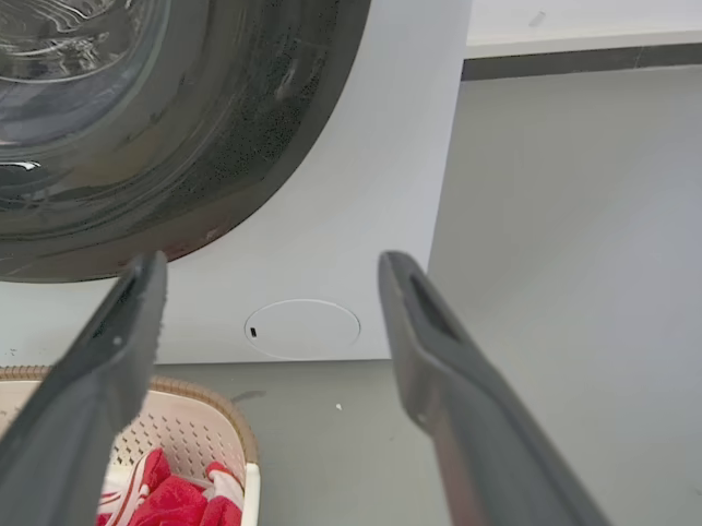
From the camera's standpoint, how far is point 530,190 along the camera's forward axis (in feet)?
2.64

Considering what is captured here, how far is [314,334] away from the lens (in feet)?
1.80

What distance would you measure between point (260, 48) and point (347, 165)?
0.13 metres

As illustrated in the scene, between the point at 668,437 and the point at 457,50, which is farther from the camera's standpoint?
the point at 668,437

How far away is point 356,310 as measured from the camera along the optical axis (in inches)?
20.57

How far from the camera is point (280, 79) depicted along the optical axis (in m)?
0.28

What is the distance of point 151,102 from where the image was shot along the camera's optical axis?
0.31 meters

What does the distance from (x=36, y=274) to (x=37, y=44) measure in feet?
0.56

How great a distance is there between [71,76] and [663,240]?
71.2 centimetres

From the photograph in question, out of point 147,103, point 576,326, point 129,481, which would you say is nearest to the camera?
point 147,103

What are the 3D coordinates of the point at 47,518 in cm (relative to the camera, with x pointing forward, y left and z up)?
(5.9, 3.6, -3.0)

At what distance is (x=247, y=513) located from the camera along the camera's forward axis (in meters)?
0.35

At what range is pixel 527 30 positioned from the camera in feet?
3.01

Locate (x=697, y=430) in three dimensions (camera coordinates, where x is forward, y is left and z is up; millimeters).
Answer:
(576, -332, -162)

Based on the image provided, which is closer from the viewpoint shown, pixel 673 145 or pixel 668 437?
pixel 668 437

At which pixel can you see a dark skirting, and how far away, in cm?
(605, 56), 96.0 cm

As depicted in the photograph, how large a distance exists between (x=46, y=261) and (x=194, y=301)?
0.490ft

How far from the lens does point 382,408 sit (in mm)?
586
